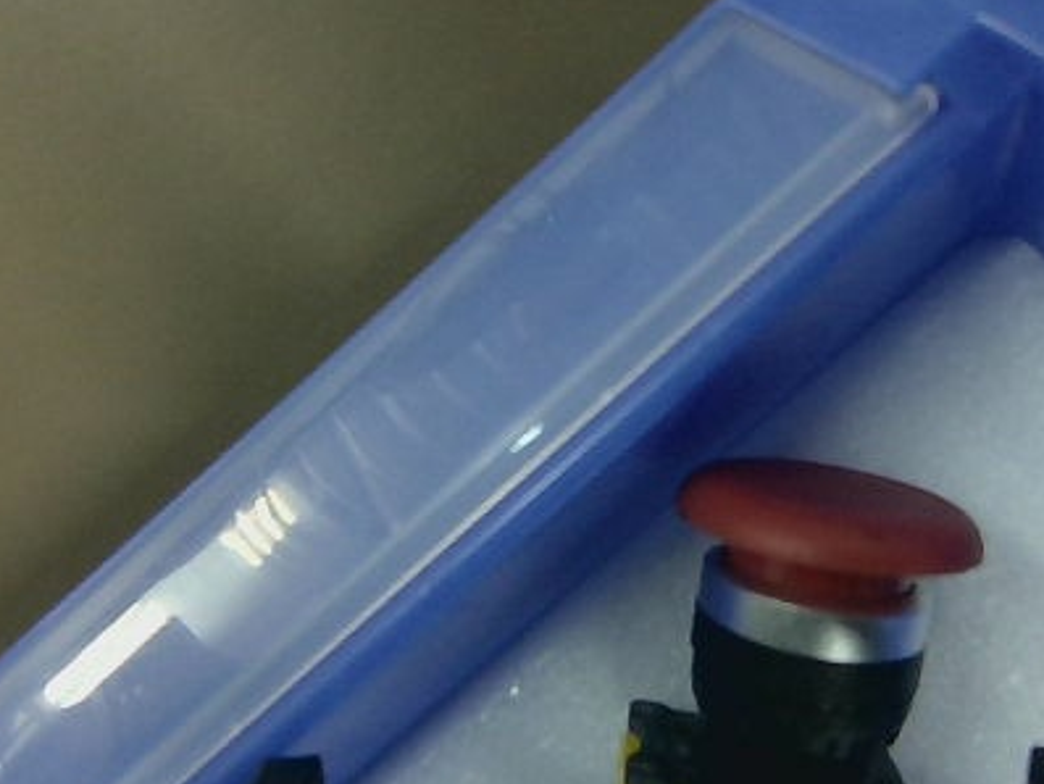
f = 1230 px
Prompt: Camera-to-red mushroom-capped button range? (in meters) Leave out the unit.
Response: 0.146

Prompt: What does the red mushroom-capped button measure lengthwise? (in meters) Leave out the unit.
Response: 0.036

